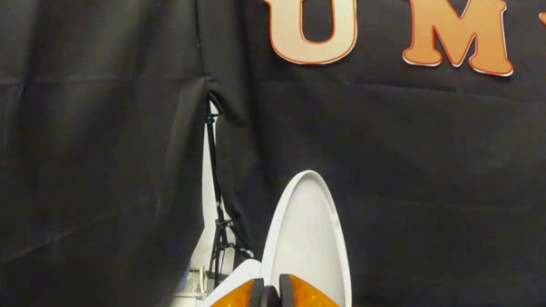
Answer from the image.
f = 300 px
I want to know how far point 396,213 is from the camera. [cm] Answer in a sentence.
That's 96.9 centimeters.
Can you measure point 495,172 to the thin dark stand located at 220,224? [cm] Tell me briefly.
Best guess: 113.3 centimeters.
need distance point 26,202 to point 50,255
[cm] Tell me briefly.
Close to 15.3 centimeters.
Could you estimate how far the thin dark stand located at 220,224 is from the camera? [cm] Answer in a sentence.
Its depth is about 127.8 centimeters.
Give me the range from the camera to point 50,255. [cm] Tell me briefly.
Roughly 49.3 centimeters from the viewpoint.
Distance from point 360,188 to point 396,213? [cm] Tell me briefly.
Roughly 16.8 centimeters in a straight line.
